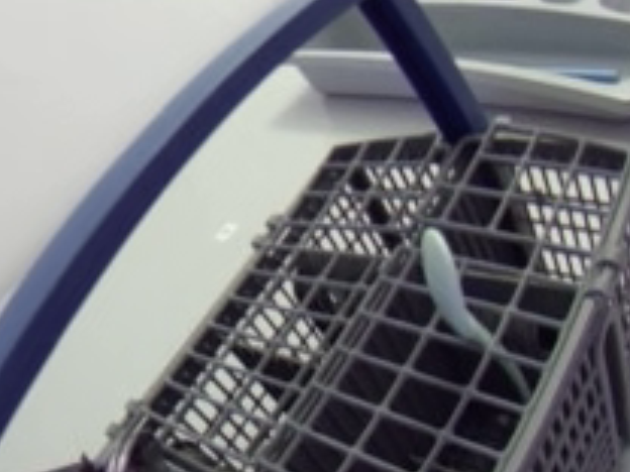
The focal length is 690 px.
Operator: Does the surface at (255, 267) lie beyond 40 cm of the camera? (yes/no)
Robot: No
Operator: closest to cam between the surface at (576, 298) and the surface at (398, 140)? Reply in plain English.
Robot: It's the surface at (576, 298).
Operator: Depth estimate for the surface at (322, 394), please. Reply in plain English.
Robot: The camera is 20.8 cm from the surface at (322, 394).
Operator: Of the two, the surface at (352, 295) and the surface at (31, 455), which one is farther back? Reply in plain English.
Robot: The surface at (31, 455) is the farther one.
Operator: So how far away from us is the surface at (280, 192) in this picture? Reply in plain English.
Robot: Depth: 55.6 cm.
